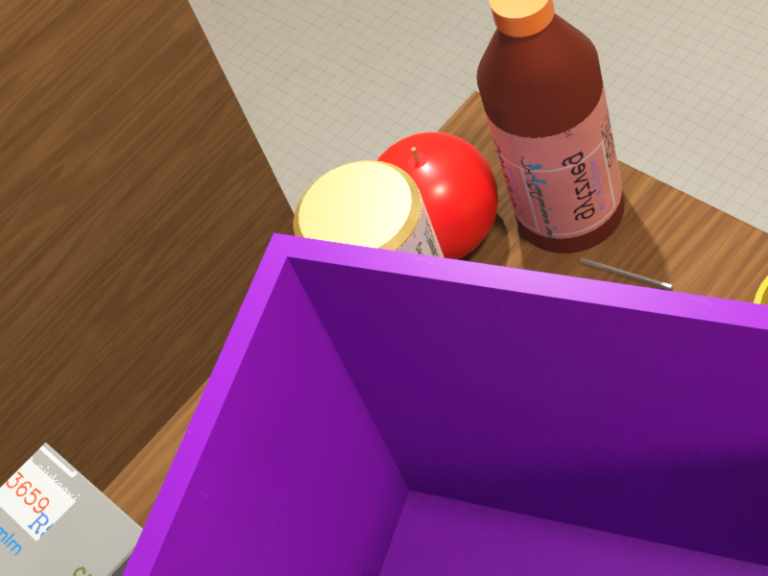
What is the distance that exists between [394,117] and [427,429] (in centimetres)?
137.3

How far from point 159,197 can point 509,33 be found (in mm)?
594

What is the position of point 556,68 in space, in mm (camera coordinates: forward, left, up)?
(712, -85, 108)

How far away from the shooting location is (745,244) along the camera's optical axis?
2.605ft

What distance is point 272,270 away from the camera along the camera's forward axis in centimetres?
58.2

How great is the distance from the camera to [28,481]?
1.861ft

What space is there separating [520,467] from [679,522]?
7.8cm

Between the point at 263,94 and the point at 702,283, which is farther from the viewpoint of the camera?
the point at 263,94

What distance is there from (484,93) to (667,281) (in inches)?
6.02

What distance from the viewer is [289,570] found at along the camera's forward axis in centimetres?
63.1

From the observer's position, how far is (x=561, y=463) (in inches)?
26.21

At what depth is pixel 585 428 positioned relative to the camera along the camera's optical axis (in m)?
0.627

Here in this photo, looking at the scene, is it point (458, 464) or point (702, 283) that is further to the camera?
point (702, 283)

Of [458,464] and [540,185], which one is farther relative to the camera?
[540,185]

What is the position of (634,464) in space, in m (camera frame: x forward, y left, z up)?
(0.641, -0.111, -0.078)

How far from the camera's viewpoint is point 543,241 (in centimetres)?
81.7

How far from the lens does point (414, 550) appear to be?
738 mm
